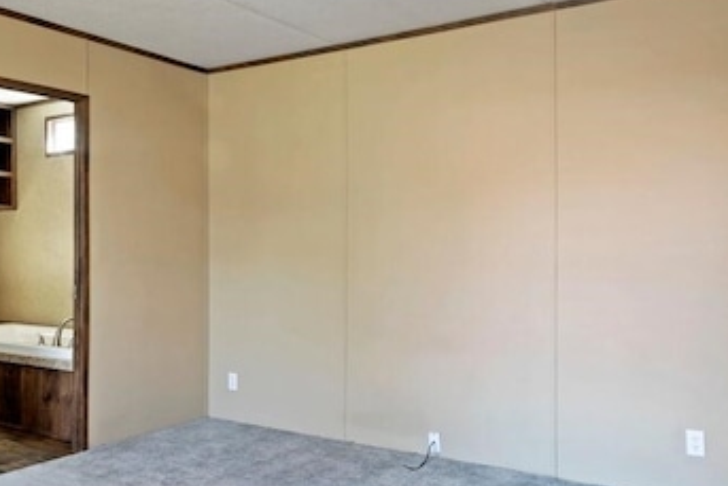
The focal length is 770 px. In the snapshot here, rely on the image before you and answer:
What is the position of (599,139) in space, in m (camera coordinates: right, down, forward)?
(1.17, -0.53, 4.13)

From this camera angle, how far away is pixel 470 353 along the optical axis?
448 cm

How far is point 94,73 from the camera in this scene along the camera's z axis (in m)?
4.53

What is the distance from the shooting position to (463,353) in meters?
4.49

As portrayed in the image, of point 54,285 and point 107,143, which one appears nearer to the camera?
point 107,143

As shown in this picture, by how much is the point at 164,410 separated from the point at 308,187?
1788 millimetres

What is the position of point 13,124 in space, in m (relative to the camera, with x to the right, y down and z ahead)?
(-3.00, -1.03, 6.25)

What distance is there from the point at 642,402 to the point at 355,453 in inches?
62.5

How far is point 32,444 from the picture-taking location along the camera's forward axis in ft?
15.0

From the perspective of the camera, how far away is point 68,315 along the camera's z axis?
597cm

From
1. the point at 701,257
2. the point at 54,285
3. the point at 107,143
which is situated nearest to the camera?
the point at 701,257

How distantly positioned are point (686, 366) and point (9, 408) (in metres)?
4.09

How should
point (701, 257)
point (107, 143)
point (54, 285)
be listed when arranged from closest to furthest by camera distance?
1. point (701, 257)
2. point (107, 143)
3. point (54, 285)

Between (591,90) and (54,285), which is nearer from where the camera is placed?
(591,90)

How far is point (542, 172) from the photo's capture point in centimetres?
428

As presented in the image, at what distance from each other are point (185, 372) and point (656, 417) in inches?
115

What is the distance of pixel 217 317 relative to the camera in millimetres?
5397

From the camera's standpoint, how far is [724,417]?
384cm

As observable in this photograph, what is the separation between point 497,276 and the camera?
440cm

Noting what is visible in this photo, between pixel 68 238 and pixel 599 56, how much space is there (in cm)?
414

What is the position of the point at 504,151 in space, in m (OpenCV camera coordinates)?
(0.75, -0.50, 4.38)

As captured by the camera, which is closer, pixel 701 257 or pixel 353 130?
pixel 701 257

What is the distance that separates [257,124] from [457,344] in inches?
79.7
